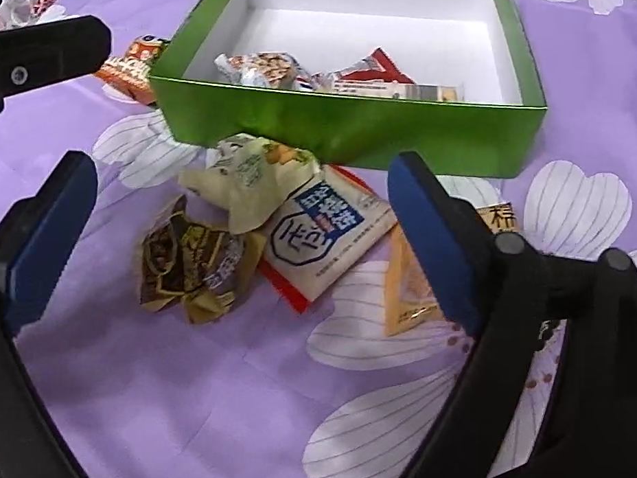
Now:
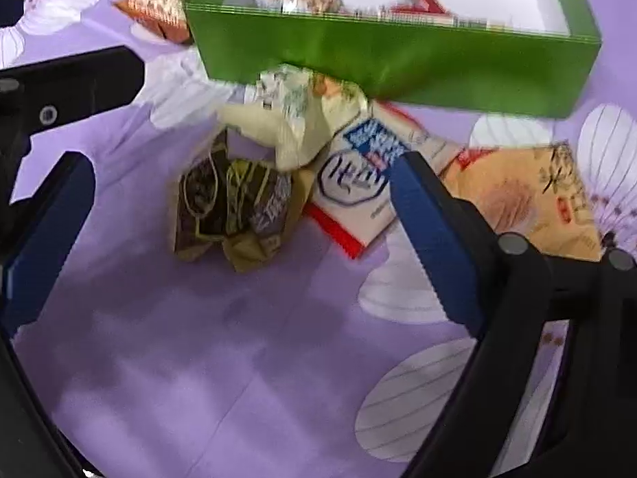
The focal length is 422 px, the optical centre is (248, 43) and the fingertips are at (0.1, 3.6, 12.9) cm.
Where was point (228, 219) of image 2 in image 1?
[186, 278]
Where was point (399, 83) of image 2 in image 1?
[351, 149]
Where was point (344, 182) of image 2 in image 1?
[294, 243]
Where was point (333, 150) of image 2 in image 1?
[285, 213]
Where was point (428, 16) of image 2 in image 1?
[381, 84]
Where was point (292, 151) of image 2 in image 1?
[245, 215]
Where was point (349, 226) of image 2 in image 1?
[297, 284]
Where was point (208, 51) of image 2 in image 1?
[172, 116]
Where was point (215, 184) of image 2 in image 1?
[174, 247]
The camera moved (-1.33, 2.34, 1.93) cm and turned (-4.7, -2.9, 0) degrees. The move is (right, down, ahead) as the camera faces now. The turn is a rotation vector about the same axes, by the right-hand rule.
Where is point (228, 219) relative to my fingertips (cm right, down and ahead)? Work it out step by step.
Match in image 1: (186, 278)
Lens distortion: too large to triangulate
Depth: about 19.0 cm
Right of the camera: about -0.9 cm
Down from the camera: about 8.5 cm
From the fingertips = (right, down, depth) - fingertips = (-0.9, 8.5, 19.0) - (0.1, 3.6, 12.9) = (-1.0, 4.9, 6.1) cm
Would closing now pinch that exact spot? no
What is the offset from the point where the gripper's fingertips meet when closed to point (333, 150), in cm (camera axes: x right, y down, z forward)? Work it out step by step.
Match in image 1: (285, 213)
Lens distortion: small
Without the rotation = (285, 213) rotated by (4.7, 2.9, 0) degrees = (305, 175)
Disparity in x = 305 - 333 = -28 px
Pixels from centre = 305 - 248 = 57 px
Depth = (focal length * move right - pixels from centre * move ahead) / disparity = (422 * (-1.33) - 57 * 1.93) / (-28) = (-561.26 - 110.01) / (-28) = -671.27 / (-28) = 24.0 cm
Right of the camera: about 5.1 cm
Down from the camera: about 6.3 cm
From the fingertips = (right, down, depth) - fingertips = (5.1, 6.3, 24.0) - (0.1, 3.6, 12.9) = (5.0, 2.7, 11.1) cm
Would closing now pinch that exact spot? no
